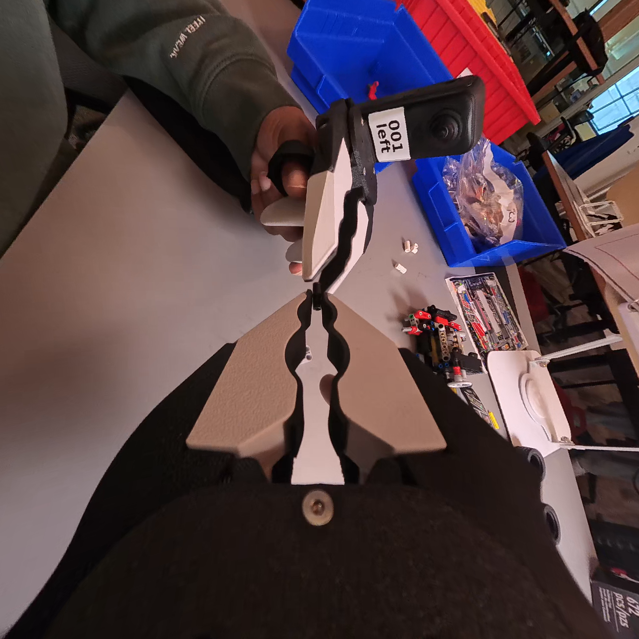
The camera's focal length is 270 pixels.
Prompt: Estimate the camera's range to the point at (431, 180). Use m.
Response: 0.447 m.

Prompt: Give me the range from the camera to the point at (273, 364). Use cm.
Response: 8.7 cm.

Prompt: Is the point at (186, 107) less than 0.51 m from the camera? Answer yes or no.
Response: Yes.

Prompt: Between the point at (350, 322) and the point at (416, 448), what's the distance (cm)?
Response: 5.5 cm.

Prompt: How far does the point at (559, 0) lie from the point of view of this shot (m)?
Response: 2.206 m.

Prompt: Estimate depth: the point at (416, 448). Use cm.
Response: 6.4 cm.

